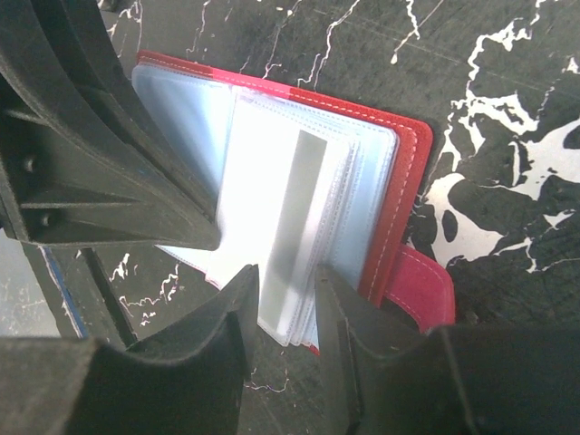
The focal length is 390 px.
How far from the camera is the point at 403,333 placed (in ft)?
0.262

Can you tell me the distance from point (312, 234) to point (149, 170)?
0.070 metres

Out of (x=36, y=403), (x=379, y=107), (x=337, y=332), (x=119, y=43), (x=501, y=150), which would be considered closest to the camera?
(x=36, y=403)

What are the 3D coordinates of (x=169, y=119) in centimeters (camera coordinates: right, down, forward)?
(-5.8, -4.8, 19.1)

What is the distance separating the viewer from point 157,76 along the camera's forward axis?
191 mm

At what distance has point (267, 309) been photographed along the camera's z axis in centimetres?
16.9

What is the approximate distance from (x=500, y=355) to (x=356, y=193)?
10.5cm

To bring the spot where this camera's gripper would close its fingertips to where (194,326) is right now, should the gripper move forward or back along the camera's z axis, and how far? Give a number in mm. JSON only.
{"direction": "back", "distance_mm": 63}

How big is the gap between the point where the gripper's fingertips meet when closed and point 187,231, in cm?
5.1

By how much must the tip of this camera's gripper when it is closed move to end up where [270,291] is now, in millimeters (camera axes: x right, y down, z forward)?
(-7, 11, 17)

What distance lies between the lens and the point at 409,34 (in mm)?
121

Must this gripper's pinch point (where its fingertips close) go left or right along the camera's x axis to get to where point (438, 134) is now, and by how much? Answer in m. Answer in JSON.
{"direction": "right", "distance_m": 0.047}

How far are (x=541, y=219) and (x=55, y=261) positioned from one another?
1.294 ft

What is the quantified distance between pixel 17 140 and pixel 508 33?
0.157 metres

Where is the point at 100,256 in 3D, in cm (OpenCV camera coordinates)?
(-14.6, 3.0, 30.2)

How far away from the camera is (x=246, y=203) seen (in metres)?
0.167

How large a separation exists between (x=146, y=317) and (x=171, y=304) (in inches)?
1.55

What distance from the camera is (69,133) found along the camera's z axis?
131 millimetres

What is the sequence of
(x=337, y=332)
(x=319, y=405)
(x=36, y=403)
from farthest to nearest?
(x=319, y=405) > (x=337, y=332) > (x=36, y=403)

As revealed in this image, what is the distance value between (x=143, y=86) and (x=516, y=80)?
0.166m

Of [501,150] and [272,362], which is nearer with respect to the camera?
[501,150]

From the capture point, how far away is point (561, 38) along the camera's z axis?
0.320 feet

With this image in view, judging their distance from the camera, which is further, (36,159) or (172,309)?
(172,309)

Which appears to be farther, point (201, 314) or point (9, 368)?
point (201, 314)

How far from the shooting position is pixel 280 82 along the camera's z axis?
0.515ft

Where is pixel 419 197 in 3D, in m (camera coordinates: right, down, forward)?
(0.043, -0.007, 0.129)

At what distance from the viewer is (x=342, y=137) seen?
132 mm
